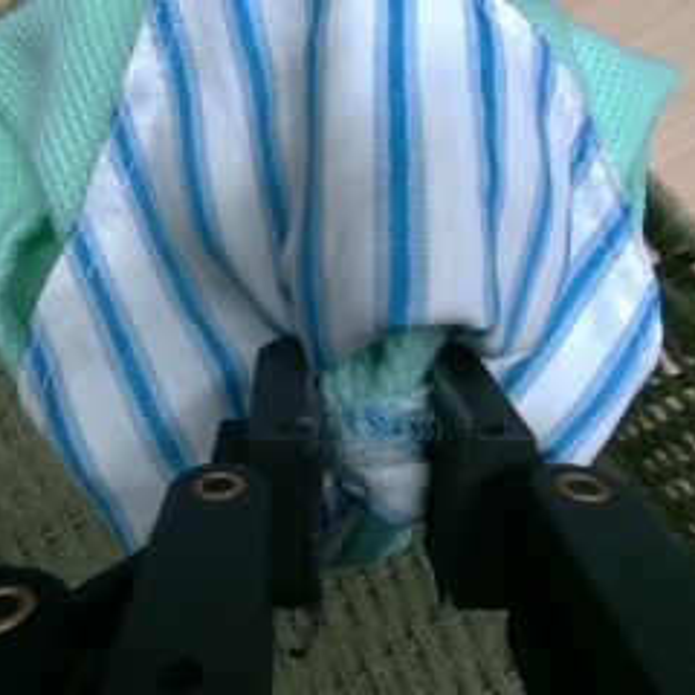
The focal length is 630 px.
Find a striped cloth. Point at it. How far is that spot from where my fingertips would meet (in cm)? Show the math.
Where the fingertips would meet: at (360, 389), depth ≈ 11.4 cm
Striped cloth: at (354, 192), depth ≈ 8.0 cm
Forward = object depth - fingertip depth = 8.0 - 11.4 = -3.4 cm
Right of the fingertips ≈ -0.4 cm
Down from the fingertips ≈ -2.7 cm
Distance = √(forward² + right² + down²) = √((-3.4)² + (-0.4)² + (-2.7)²) = 4.4 cm
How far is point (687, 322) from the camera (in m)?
0.19
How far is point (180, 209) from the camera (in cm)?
9.5
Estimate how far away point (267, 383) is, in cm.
8.8
